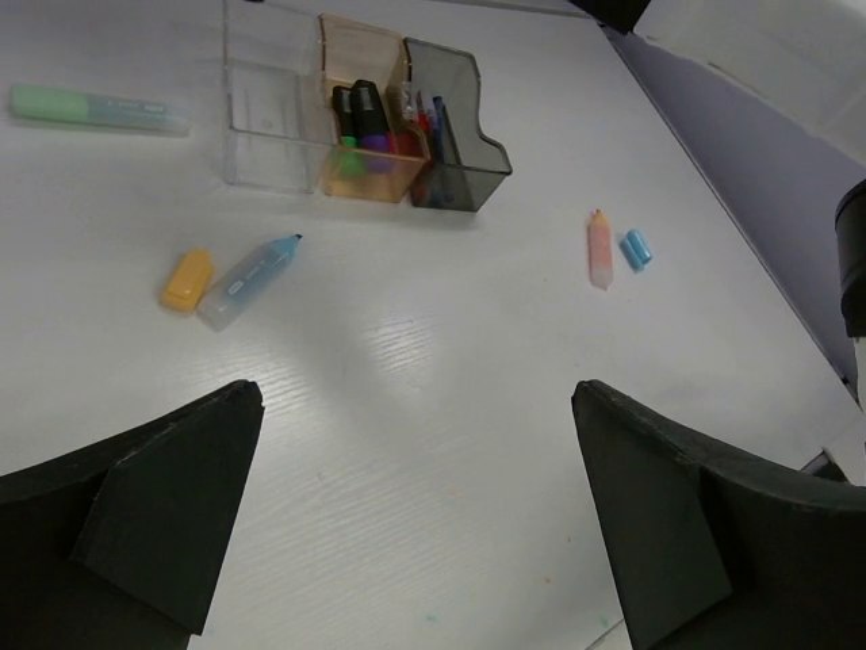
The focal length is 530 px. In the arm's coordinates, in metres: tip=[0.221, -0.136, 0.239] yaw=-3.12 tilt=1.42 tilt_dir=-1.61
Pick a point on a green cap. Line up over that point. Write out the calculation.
Green cap: pixel (37, 102)
Where the gripper would land: (284, 526)
Error right in the picture: about -0.220 m
Error up in the picture: about 0.274 m
Picture right, in the arm's axes = (cos(yaw), sin(yaw)) = (cos(-3.12), sin(-3.12)) = (-1.000, -0.022)
Picture up, in the arm's axes = (-sin(yaw), cos(yaw)) = (0.022, -1.000)
Move = error right * picture right + error up * picture up = -0.220 * (-1.000, -0.022) + 0.274 * (0.022, -1.000) = (0.226, -0.269) m
New position = tip + move = (0.221, -0.136) + (0.226, -0.269) = (0.447, -0.405) m
Length of the move = sqrt(0.226^2 + (-0.269)^2) = 0.351 m
Already lined up (within 0.02 m)? 0.351 >= 0.02, so no
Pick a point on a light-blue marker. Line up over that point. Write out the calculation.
Light-blue marker: pixel (230, 297)
Where the gripper would land: (284, 526)
Error right in the picture: about -0.062 m
Error up in the picture: about 0.149 m
Picture right, in the arm's axes = (cos(yaw), sin(yaw)) = (cos(-3.12), sin(-3.12)) = (-1.000, -0.022)
Picture up, in the arm's axes = (-sin(yaw), cos(yaw)) = (0.022, -1.000)
Move = error right * picture right + error up * picture up = -0.062 * (-1.000, -0.022) + 0.149 * (0.022, -1.000) = (0.065, -0.148) m
New position = tip + move = (0.221, -0.136) + (0.065, -0.148) = (0.286, -0.284) m
Length of the move = sqrt(0.065^2 + (-0.148)^2) = 0.162 m
Already lined up (within 0.02 m)? 0.162 >= 0.02, so no
